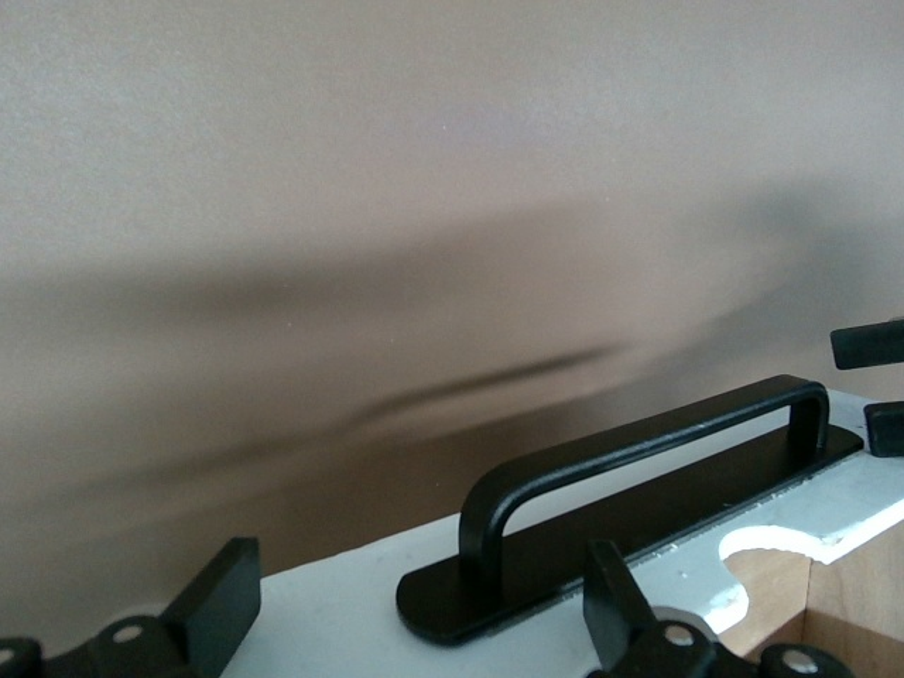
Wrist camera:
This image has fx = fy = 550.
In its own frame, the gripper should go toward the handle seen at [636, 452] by 6.6cm to the right and 2.8cm up.
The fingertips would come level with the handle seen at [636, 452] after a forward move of 0.8cm.
